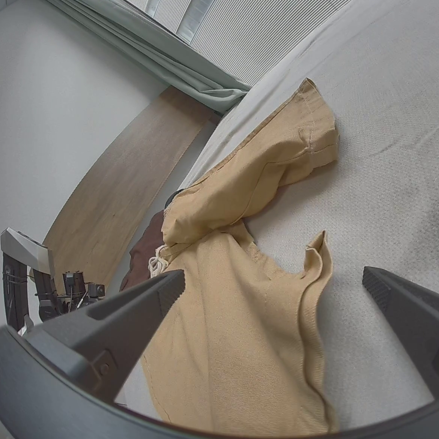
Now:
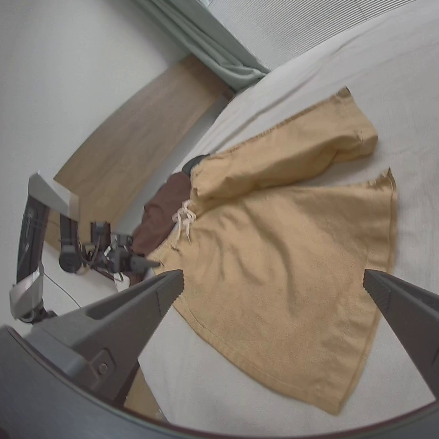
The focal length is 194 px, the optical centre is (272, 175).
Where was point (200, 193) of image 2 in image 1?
[165, 237]
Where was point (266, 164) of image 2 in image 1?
[202, 201]
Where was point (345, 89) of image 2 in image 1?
[307, 81]
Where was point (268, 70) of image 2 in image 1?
[249, 87]
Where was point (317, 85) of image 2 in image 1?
[285, 88]
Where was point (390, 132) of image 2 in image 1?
[362, 122]
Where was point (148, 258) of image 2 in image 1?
hidden
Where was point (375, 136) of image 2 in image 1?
[332, 133]
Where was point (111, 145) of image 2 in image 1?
[100, 190]
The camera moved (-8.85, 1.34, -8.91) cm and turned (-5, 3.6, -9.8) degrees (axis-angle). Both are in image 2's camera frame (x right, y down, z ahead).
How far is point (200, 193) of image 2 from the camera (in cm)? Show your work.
Match in image 1: (165, 237)
Lens distortion: too large to triangulate
Estimated depth ≈ 43.4 cm
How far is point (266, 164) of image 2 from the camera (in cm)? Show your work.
Match in image 1: (202, 201)
Lens distortion: small
Corrected for the turn = (202, 201) rotated by (5, -3.6, 9.8) degrees = (186, 171)
Disparity in x = 186 − 266 = -80 px
Pixels from centre = 186 − 272 = -86 px
Depth = (focal length × move right − pixels from centre × move ahead) ÷ disparity = (194 × (-8.85) − (-86) × (-8.91)) ÷ (-80) = (-1716.9 − 766.26) ÷ (-80) = -2483.16 ÷ (-80) = 31.0 cm
